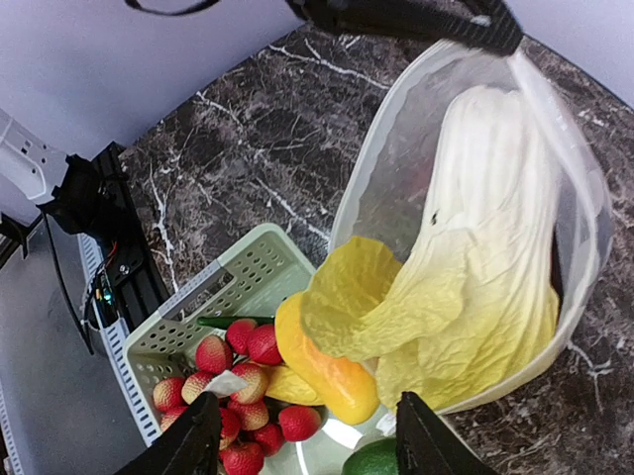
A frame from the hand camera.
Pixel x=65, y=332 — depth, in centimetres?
Its depth is about 42.9 centimetres.
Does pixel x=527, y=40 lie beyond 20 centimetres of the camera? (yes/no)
yes
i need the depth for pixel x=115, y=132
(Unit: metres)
Depth: 0.568 metres.
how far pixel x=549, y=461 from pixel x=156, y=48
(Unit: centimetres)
roughly 79.9 centimetres
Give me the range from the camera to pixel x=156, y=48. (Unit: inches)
About 19.5 inches.
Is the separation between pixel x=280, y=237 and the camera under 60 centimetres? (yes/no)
yes
